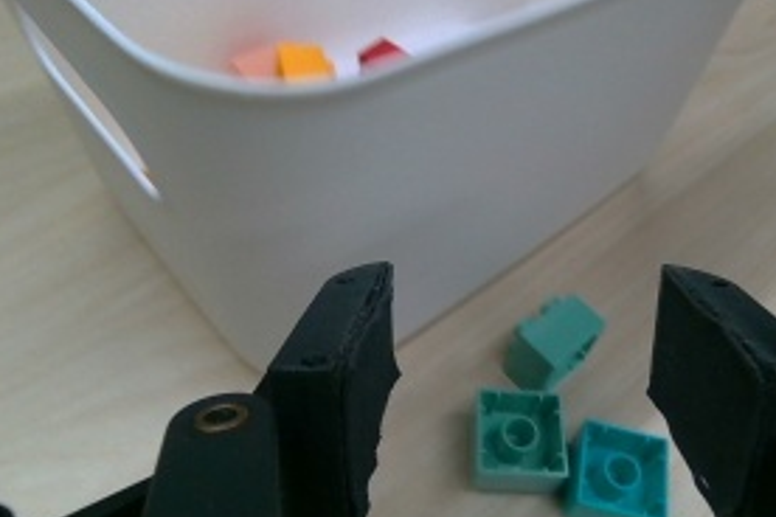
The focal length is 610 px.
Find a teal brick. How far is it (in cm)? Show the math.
Pixel: (555, 335)
Edges: (513, 380), (586, 307)
Size in pixels = sqrt((586 - 513)**2 + (380 - 307)**2) = 103 px
Actual size ~ 4.2 cm
Depth = focal length * actual size / size in pixels = 610 * 4.2 / 103 = 24.9 cm
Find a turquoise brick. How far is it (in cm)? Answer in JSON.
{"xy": [617, 487], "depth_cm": 21.1}
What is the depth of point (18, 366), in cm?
22.5
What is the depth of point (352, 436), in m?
0.076
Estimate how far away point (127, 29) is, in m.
0.249
